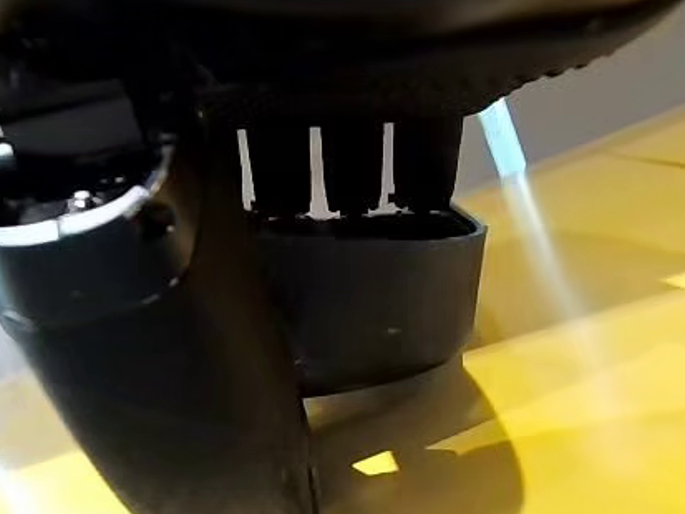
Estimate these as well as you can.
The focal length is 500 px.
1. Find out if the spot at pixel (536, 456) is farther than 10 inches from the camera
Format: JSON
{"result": false}
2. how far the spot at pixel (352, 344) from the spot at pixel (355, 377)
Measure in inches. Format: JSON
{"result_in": 0.4}
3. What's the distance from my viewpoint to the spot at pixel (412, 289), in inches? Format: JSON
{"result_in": 4.8}
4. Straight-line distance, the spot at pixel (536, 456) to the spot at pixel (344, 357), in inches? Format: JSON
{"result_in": 2.0}
